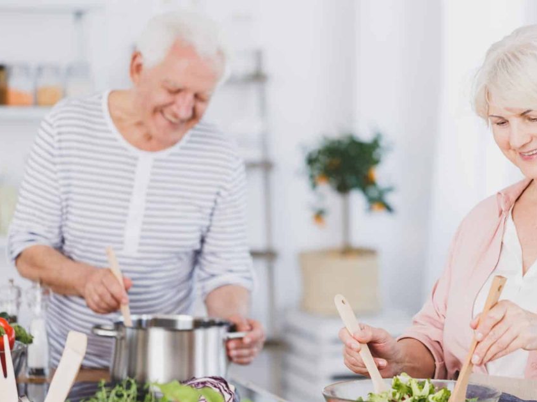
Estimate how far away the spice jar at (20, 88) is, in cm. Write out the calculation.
Edge pixels: (20, 64), (20, 106)
True span ≈ 18.3 cm
Span in pixels = 106 - 64 = 42 px
Focal length ≈ 940 px
Depth = focal length × true span / span in pixels = 940 × 18.3 / 42 = 409.6 cm
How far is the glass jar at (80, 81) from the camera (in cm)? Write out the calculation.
Edge pixels: (78, 62), (78, 96)
True span ≈ 14.7 cm
Span in pixels = 96 - 62 = 34 px
Depth = focal length × true span / span in pixels = 940 × 14.7 / 34 = 406.4 cm
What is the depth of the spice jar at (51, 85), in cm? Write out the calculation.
Edge pixels: (50, 64), (50, 106)
True span ≈ 18.2 cm
Span in pixels = 106 - 64 = 42 px
Depth = focal length × true span / span in pixels = 940 × 18.2 / 42 = 407.3 cm
